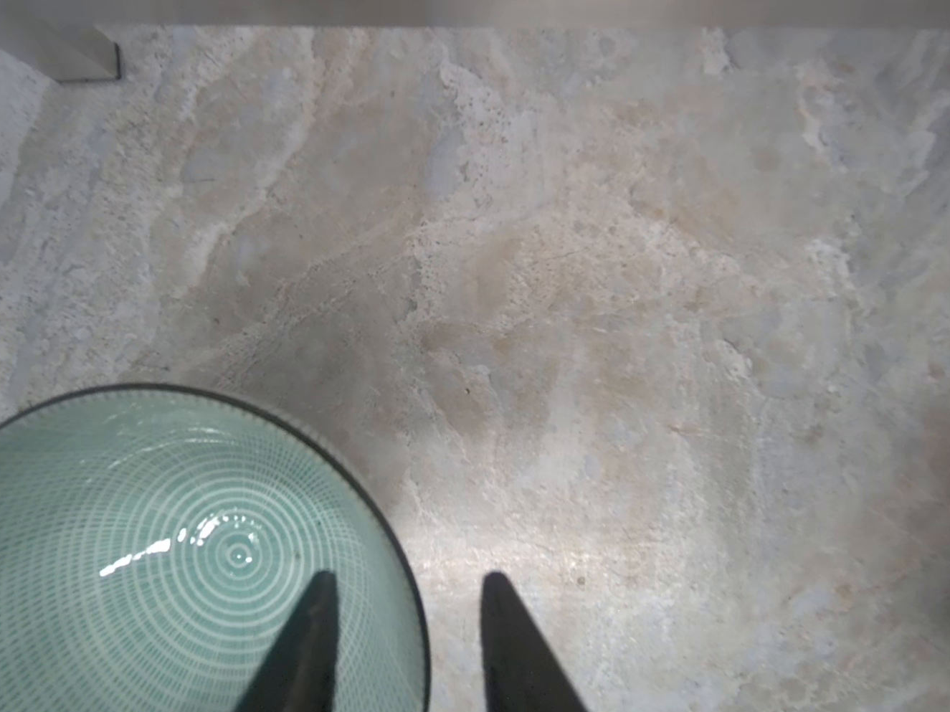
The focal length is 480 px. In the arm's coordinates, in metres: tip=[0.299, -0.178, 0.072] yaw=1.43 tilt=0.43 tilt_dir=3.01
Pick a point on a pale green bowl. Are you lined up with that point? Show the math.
Pale green bowl: pixel (139, 572)
Going straight down, the gripper lands at: (410, 481)
Error right in the image: about -0.081 m
Error up in the image: about -0.021 m
Image right, in the arm's axes = (cos(yaw), sin(yaw)) = (cos(1.43), sin(1.43)) = (0.140, 0.990)
Image up, in the arm's axes = (-sin(yaw), cos(yaw)) = (-0.990, 0.140)
Move = error right * image right + error up * image up = -0.081 * (0.140, 0.990) + (-0.021) * (-0.990, 0.140) = (0.009, -0.083) m
New position = tip + move = (0.299, -0.178) + (0.009, -0.083) = (0.308, -0.261) m
Length of the move = sqrt(0.009^2 + (-0.083)^2) = 0.083 m
Lined up (within 0.02 m)? 0.083 >= 0.02, so no
